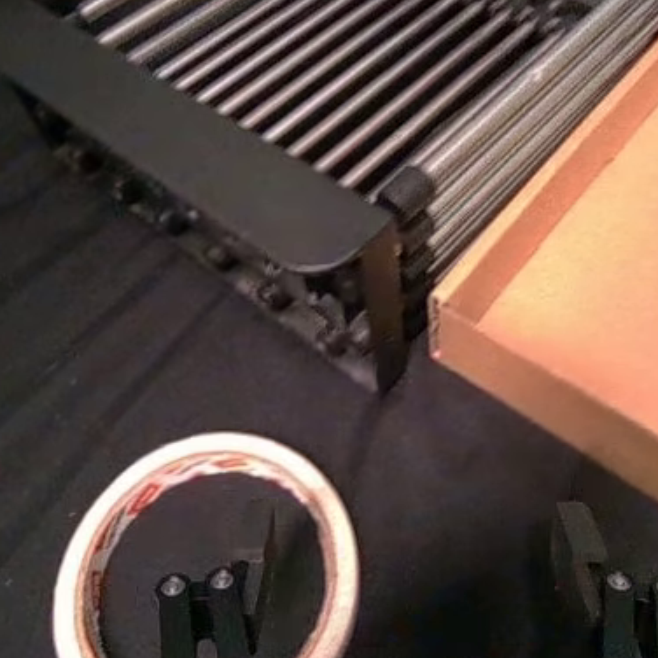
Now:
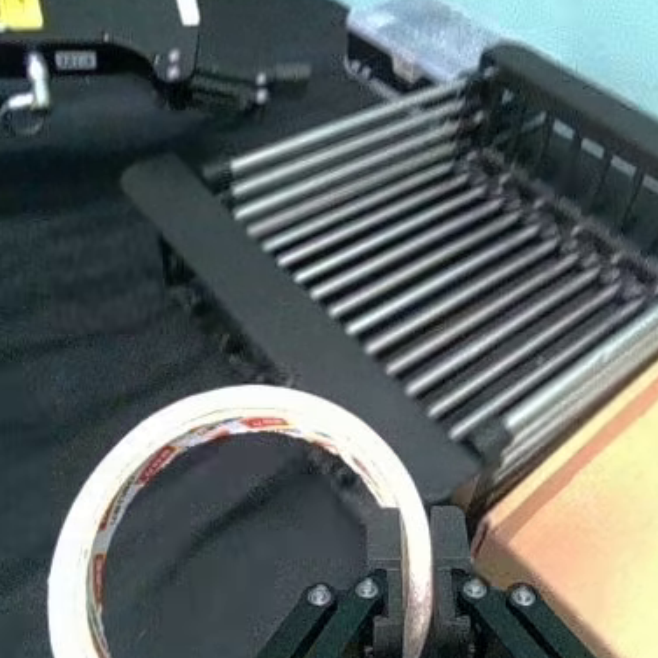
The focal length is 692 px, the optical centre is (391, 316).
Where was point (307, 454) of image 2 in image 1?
[230, 287]
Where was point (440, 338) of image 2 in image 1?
[363, 130]
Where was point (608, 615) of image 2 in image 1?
[599, 376]
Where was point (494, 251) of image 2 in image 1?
[412, 27]
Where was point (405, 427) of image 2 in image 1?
[296, 192]
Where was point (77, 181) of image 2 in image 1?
out of view
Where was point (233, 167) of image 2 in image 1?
out of view
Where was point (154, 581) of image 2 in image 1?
[87, 451]
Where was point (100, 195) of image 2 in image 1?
out of view
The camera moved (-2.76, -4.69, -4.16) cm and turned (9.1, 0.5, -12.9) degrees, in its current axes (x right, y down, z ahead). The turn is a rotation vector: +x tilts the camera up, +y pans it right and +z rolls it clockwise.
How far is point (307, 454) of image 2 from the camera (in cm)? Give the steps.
Match in image 1: (230, 287)
Lens distortion: small
Without the rotation = (230, 287) rotated by (-9.1, -0.5, 12.9) degrees = (222, 360)
Shift in y = 360 - 454 = -94 px
Pixels from centre = 360 - 316 = 44 px
Depth = (focal length * move down - pixels from centre * move ahead) / shift = (692 * (-4.69) - 44 * (-4.16)) / (-94) = (-3245.48 - (-183.04)) / (-94) = -3062.44 / (-94) = 32.6 cm
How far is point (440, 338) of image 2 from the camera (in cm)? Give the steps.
Match in image 1: (363, 130)
Lens distortion: small
Without the rotation = (363, 130) rotated by (-9.1, -0.5, 12.9) degrees = (387, 241)
Shift in y = 241 - 338 = -97 px
Pixels from centre = 241 - 316 = -75 px
Depth = (focal length * move down - pixels from centre * move ahead) / shift = (692 * (-4.69) - (-75) * (-4.16)) / (-97) = (-3245.48 - 312) / (-97) = -3557.48 / (-97) = 36.7 cm
